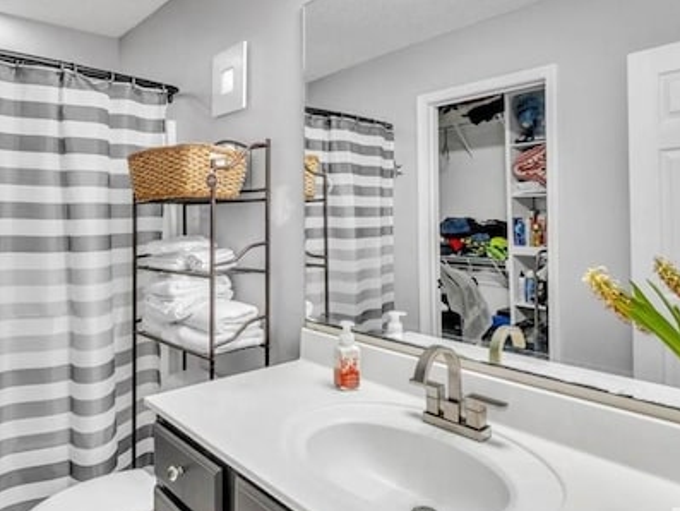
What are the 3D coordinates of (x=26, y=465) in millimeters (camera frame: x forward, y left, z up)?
(1843, 1160, -769)

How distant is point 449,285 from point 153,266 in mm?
1068

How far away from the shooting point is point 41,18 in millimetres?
2256

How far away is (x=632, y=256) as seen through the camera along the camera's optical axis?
37.6 inches

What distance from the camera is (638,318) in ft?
2.53

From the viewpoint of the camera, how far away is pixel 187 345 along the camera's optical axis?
165cm

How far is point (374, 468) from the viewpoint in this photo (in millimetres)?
1133

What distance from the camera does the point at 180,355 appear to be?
7.00 feet

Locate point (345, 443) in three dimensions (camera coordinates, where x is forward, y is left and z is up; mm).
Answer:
(1141, -6, -403)

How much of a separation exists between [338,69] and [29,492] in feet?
6.15

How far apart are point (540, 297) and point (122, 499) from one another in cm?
133

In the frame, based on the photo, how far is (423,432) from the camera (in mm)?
1080

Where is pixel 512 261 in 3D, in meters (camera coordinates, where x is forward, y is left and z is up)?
(1.11, -0.36, -0.01)

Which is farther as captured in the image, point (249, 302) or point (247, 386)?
point (249, 302)

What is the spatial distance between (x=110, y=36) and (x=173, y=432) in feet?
7.47

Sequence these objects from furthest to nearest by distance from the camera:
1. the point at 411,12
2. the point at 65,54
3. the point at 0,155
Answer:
the point at 65,54, the point at 0,155, the point at 411,12

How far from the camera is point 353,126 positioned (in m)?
1.41

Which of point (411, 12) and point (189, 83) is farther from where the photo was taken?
point (189, 83)

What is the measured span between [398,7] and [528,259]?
73 cm

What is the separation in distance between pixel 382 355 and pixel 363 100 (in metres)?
0.69

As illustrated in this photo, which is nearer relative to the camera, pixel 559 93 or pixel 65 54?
pixel 559 93

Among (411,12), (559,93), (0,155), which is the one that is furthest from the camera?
(0,155)

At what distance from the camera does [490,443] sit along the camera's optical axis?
3.38 feet
